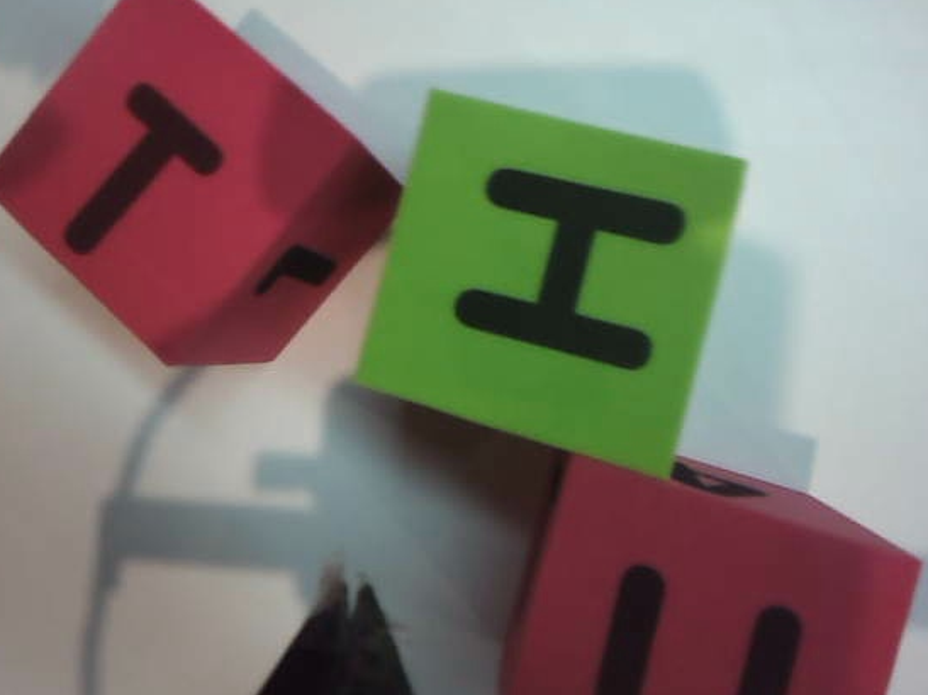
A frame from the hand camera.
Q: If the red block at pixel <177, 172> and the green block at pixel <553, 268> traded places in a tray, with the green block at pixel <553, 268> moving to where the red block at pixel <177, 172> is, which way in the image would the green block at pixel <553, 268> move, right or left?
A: left
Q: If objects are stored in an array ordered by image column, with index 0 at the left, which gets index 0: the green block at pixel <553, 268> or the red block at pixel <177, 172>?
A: the red block
